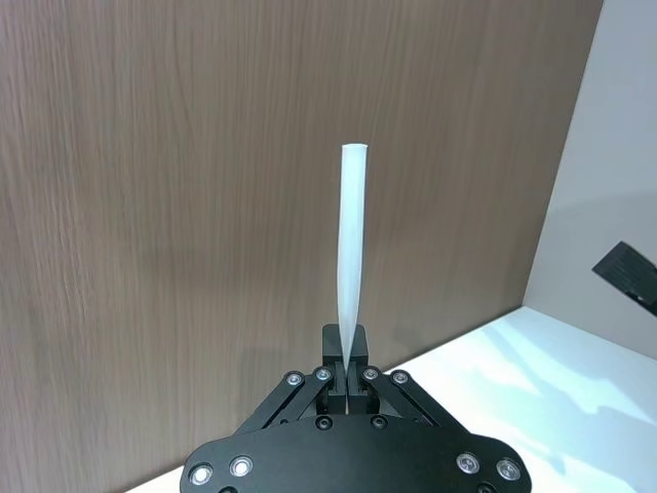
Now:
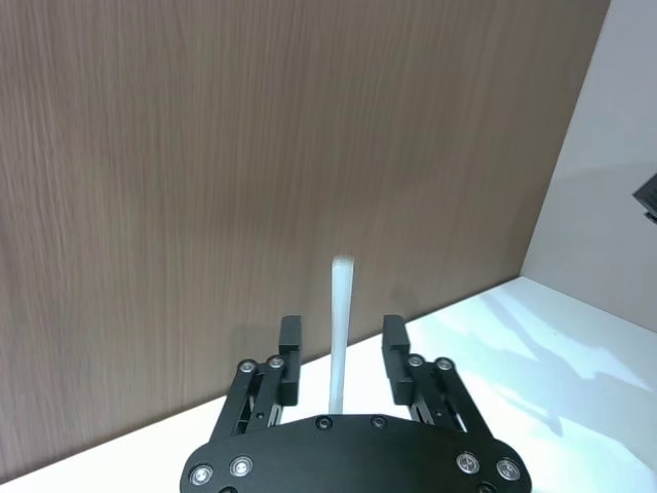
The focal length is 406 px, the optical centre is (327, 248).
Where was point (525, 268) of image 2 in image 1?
[527, 298]
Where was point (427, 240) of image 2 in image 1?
[426, 280]
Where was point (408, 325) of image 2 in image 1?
[411, 361]
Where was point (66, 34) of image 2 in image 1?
[89, 131]
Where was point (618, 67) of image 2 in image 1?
[605, 105]
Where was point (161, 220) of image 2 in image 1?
[173, 282]
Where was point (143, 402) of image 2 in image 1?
[156, 451]
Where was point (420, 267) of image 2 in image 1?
[421, 305]
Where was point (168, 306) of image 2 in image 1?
[180, 360]
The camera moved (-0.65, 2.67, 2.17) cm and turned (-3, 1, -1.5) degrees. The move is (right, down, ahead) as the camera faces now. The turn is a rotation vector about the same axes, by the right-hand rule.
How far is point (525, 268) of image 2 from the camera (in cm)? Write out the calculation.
Same point in image 1: (527, 298)
Lens distortion: small
With the camera's turn undone = (527, 298) rotated by (3, -1, 1.5) degrees = (516, 281)
Shift in y = 281 - 268 = 13 px
Pixels from centre = 281 - 248 = 33 px
Depth = (focal length * move down - pixels from centre * move ahead) / shift = (406 * 2.67 - 33 * 2.17) / 13 = (1084.02 - 71.61) / 13 = 1012.41 / 13 = 77.9 cm
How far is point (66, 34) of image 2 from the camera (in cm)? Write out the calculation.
Same point in image 1: (89, 131)
Lens distortion: small
With the camera's turn undone = (89, 131) rotated by (3, -1, 1.5) degrees = (79, 100)
Shift in y = 100 - 34 = 66 px
Pixels from centre = 100 - 248 = -148 px
Depth = (focal length * move down - pixels from centre * move ahead) / shift = (406 * 2.67 - (-148) * 2.17) / 66 = (1084.02 - (-321.16)) / 66 = 1405.18 / 66 = 21.3 cm
